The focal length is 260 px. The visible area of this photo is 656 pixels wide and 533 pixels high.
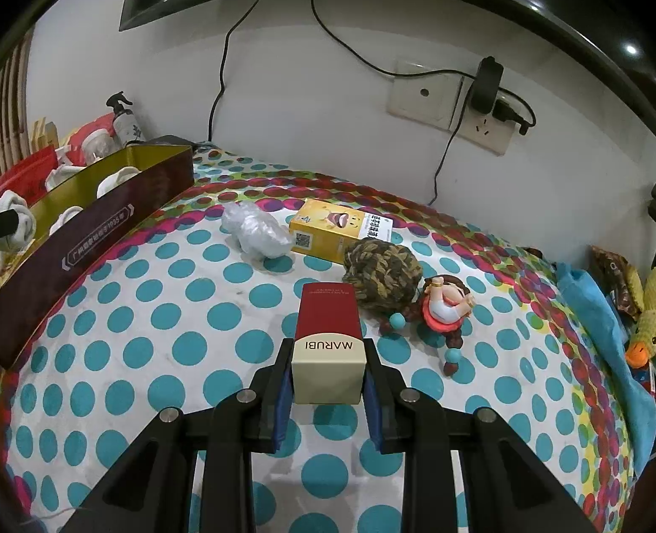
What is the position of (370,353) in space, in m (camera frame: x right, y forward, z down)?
(0.018, 0.102, 0.036)

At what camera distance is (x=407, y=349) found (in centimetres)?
16.7

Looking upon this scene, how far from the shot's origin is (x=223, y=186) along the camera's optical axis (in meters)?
0.318

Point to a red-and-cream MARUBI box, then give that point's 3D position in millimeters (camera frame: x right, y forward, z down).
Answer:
[329, 331], at (0, 109, 28)

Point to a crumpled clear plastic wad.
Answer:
[257,230]

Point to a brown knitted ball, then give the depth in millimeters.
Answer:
(383,272), 161 millimeters

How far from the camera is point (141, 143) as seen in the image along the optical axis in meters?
0.399

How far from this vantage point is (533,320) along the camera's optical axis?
0.205 metres

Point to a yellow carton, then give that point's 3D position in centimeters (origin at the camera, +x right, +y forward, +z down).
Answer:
[333, 230], at (0.4, 21.1, -2.9)

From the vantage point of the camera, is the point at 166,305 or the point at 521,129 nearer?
the point at 166,305

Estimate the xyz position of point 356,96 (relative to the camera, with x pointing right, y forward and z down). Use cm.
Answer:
(4.0, 30.3, -23.7)

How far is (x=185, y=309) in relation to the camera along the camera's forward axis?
16.5 cm

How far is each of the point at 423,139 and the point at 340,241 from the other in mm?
217

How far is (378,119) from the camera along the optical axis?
315mm

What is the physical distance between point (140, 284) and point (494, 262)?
374 millimetres

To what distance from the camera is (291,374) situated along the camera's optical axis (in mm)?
96

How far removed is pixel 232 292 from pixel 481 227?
0.353 m

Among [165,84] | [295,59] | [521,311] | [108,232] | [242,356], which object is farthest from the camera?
[165,84]

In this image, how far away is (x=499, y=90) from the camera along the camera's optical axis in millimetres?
221

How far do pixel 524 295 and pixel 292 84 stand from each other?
1.380 feet

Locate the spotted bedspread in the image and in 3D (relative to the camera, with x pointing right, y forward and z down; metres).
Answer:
[160, 331], at (-0.114, 0.146, 0.043)

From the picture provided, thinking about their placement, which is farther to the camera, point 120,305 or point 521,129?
point 521,129
